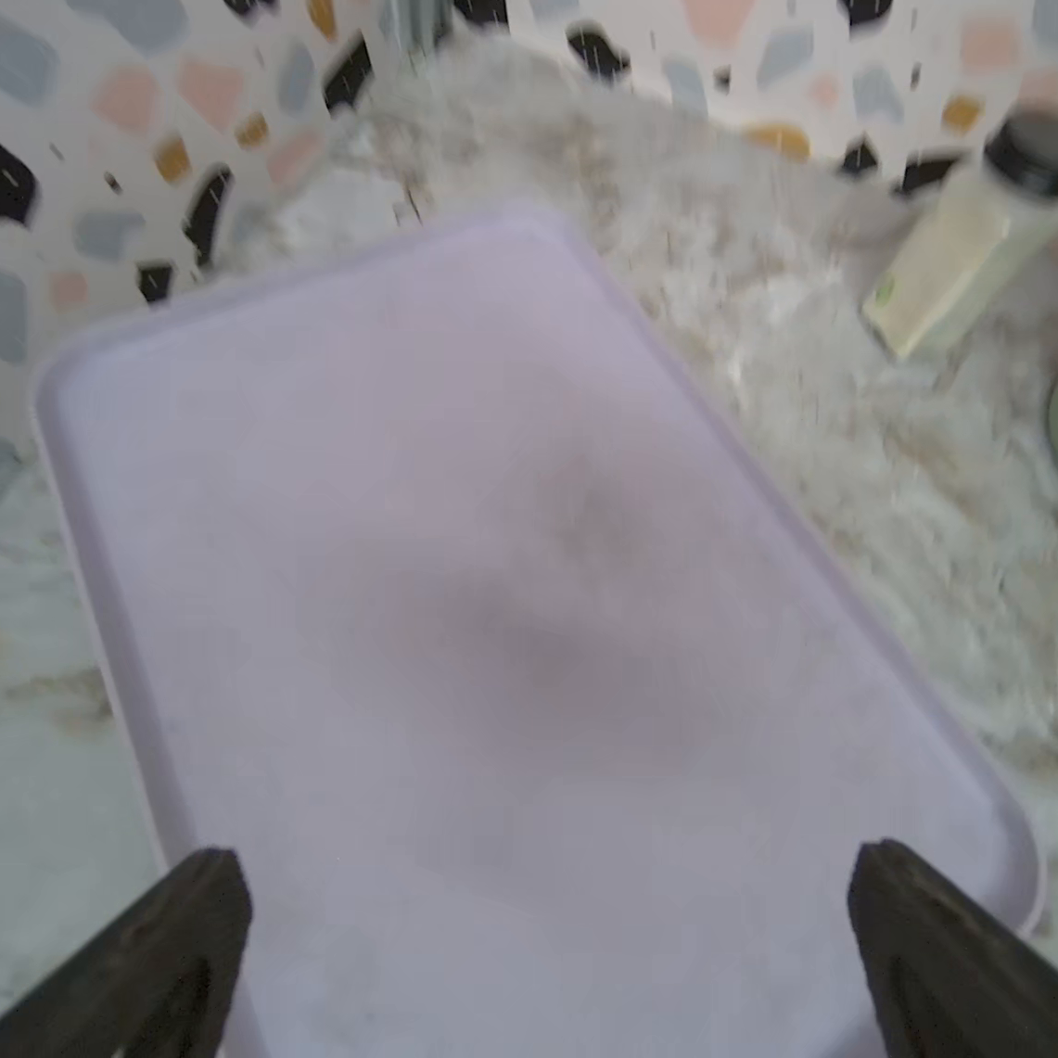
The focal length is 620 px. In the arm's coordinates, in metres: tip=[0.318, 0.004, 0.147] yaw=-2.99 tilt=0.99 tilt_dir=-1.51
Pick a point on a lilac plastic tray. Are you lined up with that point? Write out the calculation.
Lilac plastic tray: pixel (503, 669)
Where the gripper would land, going straight down: (500, 883)
Offset right in the picture ~ -0.001 m
Offset up in the picture ~ 0.070 m
Picture right, in the arm's axes = (cos(yaw), sin(yaw)) = (cos(-2.99), sin(-2.99)) = (-0.989, -0.151)
Picture up, in the arm's axes = (-sin(yaw), cos(yaw)) = (0.151, -0.989)
Move = offset right * picture right + offset up * picture up = -0.001 * (-0.989, -0.151) + 0.070 * (0.151, -0.989) = (0.012, -0.069) m
Target = tip + move = (0.318, 0.004) + (0.012, -0.069) = (0.330, -0.065) m
Length of the move = sqrt(0.012**2 + (-0.069)**2) = 0.070 m
Lined up (within 0.02 m)? 0.070 >= 0.02, so no
